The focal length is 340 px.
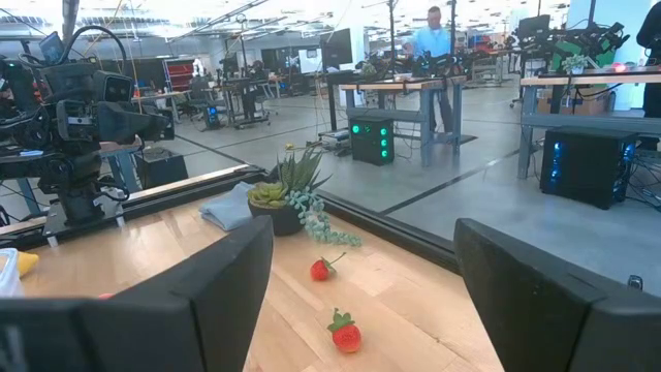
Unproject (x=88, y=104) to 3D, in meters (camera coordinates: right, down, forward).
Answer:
(-0.385, -0.130, 0.523)

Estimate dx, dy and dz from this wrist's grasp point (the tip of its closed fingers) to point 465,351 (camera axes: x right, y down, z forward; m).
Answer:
(0.112, 0.132, 0.192)

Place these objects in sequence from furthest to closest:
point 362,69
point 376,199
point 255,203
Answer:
point 362,69 → point 376,199 → point 255,203

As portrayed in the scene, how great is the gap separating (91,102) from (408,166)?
129.04 inches

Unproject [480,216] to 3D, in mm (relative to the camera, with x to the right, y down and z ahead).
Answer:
(1097, 216, 2437)

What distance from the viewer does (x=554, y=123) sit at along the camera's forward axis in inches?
104.83

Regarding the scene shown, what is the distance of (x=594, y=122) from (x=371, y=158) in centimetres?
196.7

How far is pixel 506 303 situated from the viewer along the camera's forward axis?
0.080 metres

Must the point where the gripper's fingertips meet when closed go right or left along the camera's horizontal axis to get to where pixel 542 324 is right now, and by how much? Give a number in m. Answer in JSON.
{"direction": "right", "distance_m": 0.034}

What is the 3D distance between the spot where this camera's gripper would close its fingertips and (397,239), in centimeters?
39.4

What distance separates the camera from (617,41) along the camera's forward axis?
7.925 ft

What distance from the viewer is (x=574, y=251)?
192.3 cm

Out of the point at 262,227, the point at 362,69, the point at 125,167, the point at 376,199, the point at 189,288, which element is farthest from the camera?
the point at 362,69

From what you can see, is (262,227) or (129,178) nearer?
(262,227)

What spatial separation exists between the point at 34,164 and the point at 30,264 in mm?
194

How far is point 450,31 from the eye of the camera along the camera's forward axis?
10.300 feet

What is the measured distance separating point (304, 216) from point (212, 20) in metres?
4.303

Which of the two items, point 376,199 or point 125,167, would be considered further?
point 376,199

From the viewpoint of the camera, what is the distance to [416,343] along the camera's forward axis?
0.316 metres

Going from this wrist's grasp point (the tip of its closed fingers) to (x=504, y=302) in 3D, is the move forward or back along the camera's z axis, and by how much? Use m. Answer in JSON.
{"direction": "back", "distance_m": 0.028}

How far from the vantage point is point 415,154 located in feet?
12.473

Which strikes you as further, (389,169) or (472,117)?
(472,117)

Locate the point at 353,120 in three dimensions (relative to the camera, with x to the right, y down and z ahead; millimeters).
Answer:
(248, -731, 3666)

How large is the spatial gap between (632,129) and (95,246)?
299.3 cm

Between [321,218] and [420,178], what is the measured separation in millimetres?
2856

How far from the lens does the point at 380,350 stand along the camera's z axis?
31.2cm

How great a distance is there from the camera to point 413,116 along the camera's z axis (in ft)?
11.215
